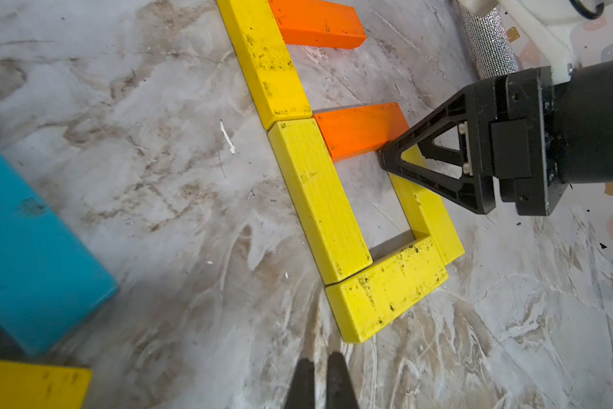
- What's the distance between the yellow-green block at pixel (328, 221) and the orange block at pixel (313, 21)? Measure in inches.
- 5.5 in
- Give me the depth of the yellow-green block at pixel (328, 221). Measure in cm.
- 17.2 cm
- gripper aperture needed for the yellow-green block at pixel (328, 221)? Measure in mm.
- 30 mm
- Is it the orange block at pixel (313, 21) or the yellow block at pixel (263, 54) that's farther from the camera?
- the orange block
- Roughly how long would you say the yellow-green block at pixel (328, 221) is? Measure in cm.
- 8.7 cm
